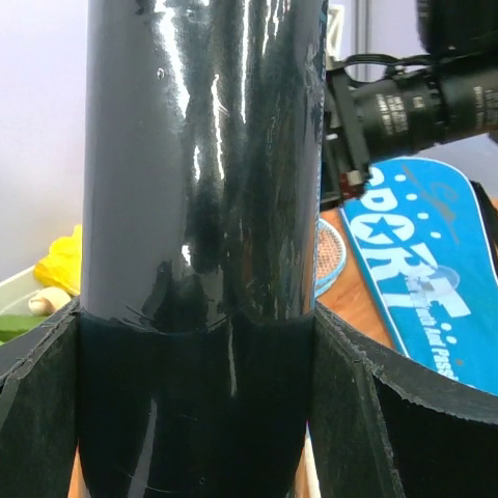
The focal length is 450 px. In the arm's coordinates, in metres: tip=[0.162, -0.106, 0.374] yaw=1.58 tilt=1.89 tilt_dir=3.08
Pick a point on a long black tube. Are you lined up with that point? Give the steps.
Long black tube: at (203, 106)
Where the gripper would land, going straight down: below the picture
Error right in the picture ≈ 0.015 m
Error up in the picture ≈ -0.021 m, after correcting for the viewing angle (in raw pixels, the point is above the landing spot)
Picture right, in the arm's axes = (cos(yaw), sin(yaw)) = (cos(1.58), sin(1.58)) = (-0.009, 1.000)
Picture up, in the arm's axes = (-sin(yaw), cos(yaw)) = (-1.000, -0.009)
Move = error right · picture right + error up · picture up = 0.015 · (-0.009, 1.000) + (-0.021) · (-1.000, -0.009) = (0.021, 0.015) m
New position = tip + move = (0.162, -0.106) + (0.021, 0.015) = (0.183, -0.091) m
Distance to move = √(0.021² + 0.015²) = 0.026 m
Lined up (within 0.02 m)? 0.026 ≥ 0.02, so no
